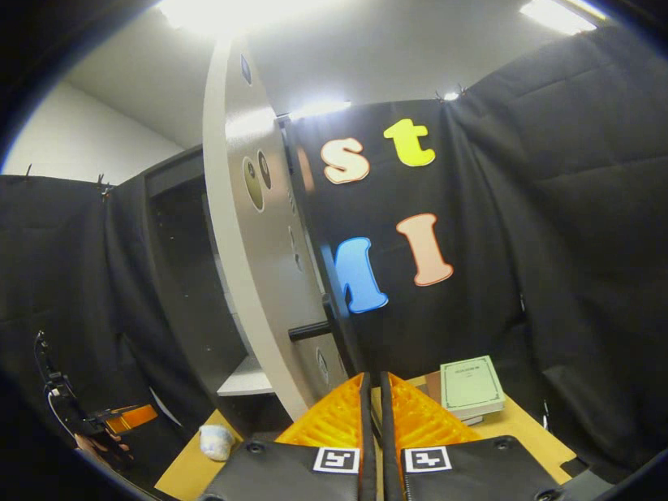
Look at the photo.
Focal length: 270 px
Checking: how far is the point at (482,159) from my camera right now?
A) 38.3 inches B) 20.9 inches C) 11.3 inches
A
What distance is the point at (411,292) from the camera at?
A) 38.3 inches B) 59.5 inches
A
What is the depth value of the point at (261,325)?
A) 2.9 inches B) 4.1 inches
B
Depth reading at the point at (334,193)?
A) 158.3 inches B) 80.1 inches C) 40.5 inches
C
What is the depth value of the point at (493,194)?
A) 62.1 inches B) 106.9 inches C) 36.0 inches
C
